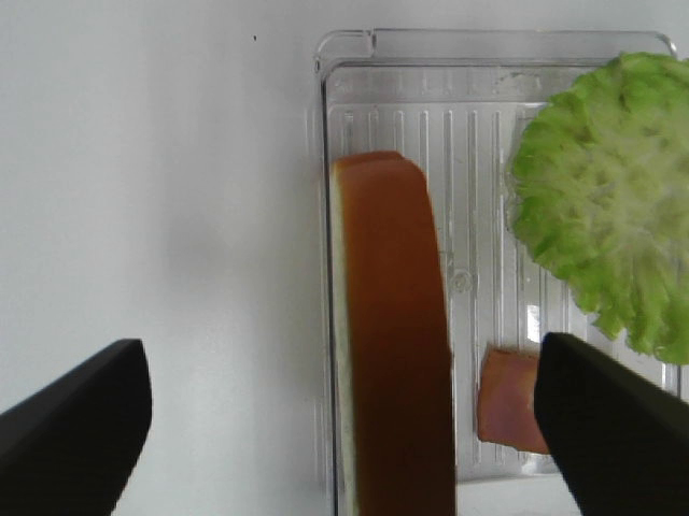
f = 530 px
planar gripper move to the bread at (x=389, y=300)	1 cm to the right, 2 cm up
